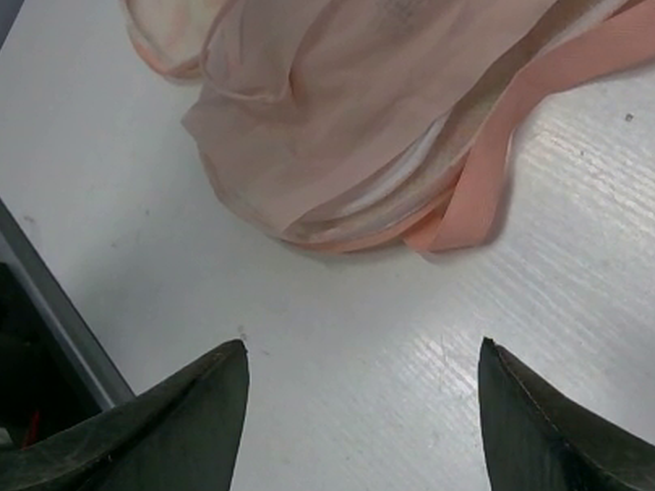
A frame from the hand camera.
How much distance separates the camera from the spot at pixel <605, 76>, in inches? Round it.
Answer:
Roughly 10 in.
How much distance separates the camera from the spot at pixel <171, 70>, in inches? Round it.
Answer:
Roughly 17 in.
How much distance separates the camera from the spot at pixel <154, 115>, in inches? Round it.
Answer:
Roughly 17 in.
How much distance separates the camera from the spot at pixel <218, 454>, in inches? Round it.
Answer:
Roughly 5 in.
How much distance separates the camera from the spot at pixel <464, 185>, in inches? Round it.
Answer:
Roughly 11 in.
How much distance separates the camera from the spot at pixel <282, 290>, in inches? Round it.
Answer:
Roughly 14 in.
